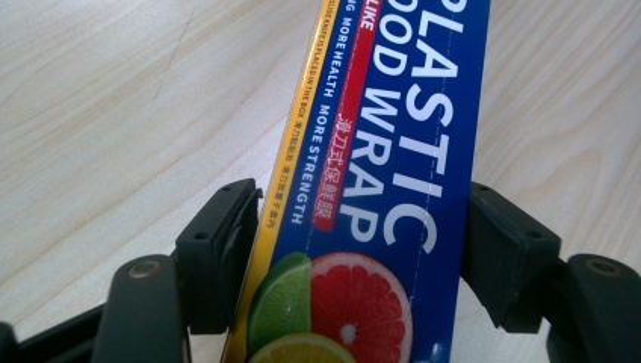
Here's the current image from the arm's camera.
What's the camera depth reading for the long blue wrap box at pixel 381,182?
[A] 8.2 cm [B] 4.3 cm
A
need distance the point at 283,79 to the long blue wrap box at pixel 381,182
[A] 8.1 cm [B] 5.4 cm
A
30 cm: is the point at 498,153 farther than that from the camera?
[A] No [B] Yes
A
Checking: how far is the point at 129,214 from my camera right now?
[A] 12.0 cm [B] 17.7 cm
A
